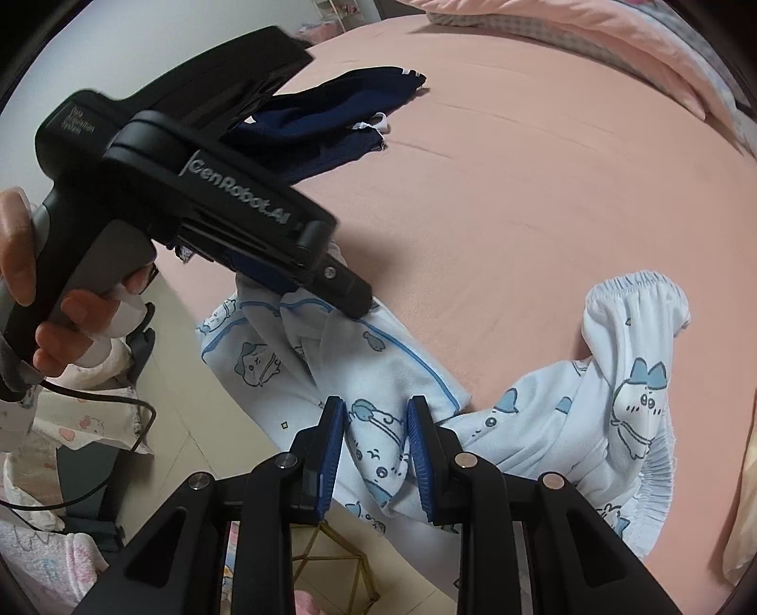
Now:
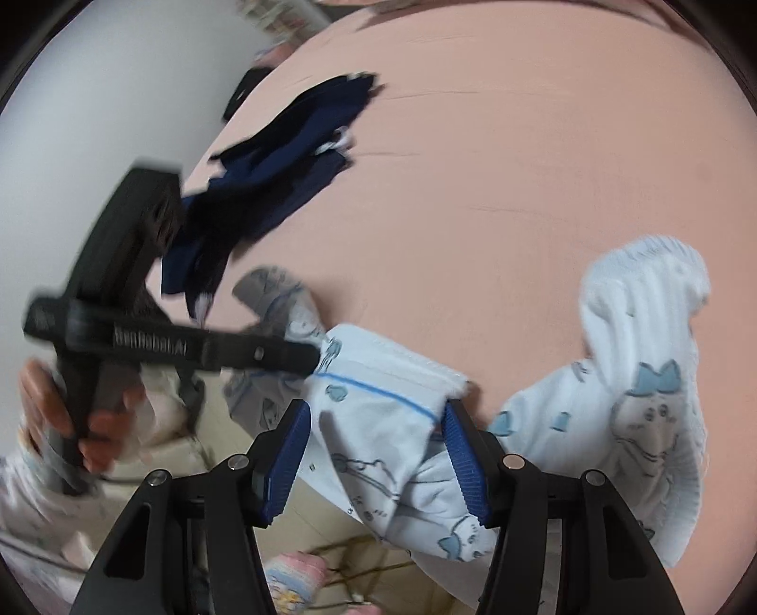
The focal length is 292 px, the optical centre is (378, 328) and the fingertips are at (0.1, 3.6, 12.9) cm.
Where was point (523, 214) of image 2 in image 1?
[542, 231]
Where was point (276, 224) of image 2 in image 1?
[295, 180]
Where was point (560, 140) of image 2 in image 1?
[585, 183]
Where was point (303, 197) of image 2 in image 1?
[327, 164]
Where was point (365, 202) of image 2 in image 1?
[393, 184]
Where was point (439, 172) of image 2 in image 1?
[469, 176]
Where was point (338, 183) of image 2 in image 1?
[368, 161]
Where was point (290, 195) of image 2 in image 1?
[315, 158]
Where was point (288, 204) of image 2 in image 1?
[312, 166]
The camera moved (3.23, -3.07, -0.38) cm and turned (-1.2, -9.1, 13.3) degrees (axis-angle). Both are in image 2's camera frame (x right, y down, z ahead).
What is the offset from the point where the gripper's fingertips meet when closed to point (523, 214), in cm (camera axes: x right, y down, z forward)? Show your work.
Same point in image 1: (542, 231)
Lens distortion: too large to triangulate
Depth ~ 17.6 cm
Right of the camera ~ 10.2 cm
Down from the camera ~ -8.0 cm
Offset = (right, down, depth) - fingertips = (10.2, -8.0, 17.6) - (0.1, 3.6, 12.9) = (10.1, -11.6, 4.7) cm
Between the fingers? no
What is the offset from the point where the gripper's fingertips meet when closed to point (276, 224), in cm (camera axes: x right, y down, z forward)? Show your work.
Same point in image 1: (295, 180)
Lens distortion: too large to triangulate
Depth ~ 30.8 cm
Right of the camera ~ -11.8 cm
Down from the camera ~ -12.1 cm
Offset = (right, down, depth) - fingertips = (-11.8, -12.1, 30.8) - (0.1, 3.6, 12.9) = (-11.9, -15.7, 17.9) cm
Between the fingers? no
